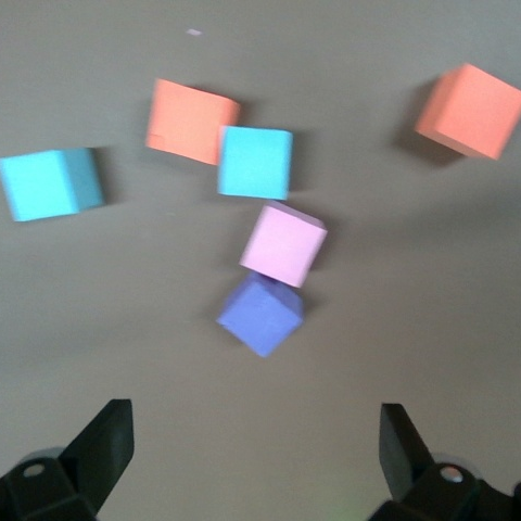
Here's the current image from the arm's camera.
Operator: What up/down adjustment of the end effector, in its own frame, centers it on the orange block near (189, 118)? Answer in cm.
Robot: It's 17.3 centimetres up in the gripper's frame.
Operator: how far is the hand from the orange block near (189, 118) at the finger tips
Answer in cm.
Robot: Distance is 29.4 centimetres.
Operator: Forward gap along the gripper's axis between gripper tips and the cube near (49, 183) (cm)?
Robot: Roughly 23.5 centimetres ahead of the tips.
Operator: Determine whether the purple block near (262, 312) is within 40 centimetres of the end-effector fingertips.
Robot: yes
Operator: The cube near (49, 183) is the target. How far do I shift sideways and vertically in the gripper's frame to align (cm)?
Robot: Shift 20.8 centimetres left and 11.7 centimetres up.
